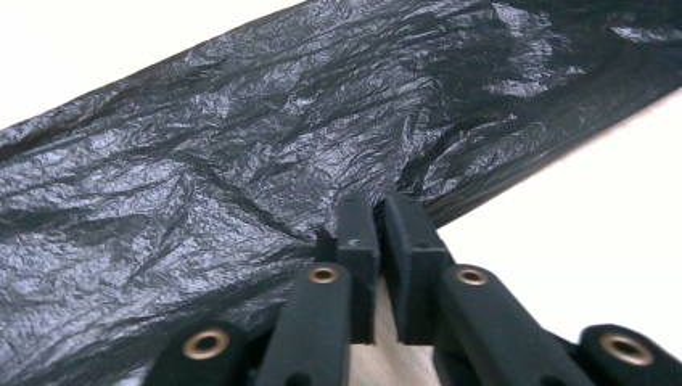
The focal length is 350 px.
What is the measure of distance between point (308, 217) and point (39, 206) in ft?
0.289

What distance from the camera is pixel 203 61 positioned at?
15.3 centimetres

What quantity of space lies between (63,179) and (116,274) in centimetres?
4.8

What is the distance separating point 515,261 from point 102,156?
148 millimetres

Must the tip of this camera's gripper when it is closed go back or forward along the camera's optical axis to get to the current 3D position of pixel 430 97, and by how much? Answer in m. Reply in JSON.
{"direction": "forward", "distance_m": 0.027}

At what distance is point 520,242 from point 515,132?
39 mm

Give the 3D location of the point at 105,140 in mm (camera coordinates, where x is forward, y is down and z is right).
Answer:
(128, -19, -87)

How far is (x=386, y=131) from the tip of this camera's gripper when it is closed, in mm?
35

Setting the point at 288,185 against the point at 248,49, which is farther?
the point at 248,49

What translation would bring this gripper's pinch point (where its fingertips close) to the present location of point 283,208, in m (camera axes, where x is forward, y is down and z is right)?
(-0.002, -0.002, -0.027)

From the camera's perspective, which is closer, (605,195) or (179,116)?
(605,195)

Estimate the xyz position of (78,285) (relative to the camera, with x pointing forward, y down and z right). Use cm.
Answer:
(9.7, 2.6, -7.4)

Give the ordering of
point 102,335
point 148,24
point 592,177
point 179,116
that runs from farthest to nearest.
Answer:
point 148,24 → point 179,116 → point 592,177 → point 102,335

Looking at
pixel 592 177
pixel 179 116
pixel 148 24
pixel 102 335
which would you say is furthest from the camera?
pixel 148 24

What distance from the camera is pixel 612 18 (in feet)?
0.531

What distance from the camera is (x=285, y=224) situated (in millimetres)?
107

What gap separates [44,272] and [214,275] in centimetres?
5.0

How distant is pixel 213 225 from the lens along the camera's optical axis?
0.353ft

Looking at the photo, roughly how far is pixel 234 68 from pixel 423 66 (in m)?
0.083

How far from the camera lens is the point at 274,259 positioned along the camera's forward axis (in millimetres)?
101

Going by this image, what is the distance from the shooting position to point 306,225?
0.106m

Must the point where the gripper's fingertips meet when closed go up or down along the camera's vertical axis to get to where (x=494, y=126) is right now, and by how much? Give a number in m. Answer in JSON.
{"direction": "up", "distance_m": 0.031}

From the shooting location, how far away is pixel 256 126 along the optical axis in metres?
0.133

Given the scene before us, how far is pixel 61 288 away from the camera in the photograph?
96 millimetres

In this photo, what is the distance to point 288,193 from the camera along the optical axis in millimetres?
114

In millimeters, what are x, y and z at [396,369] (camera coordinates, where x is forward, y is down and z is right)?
(88, 45, 14)
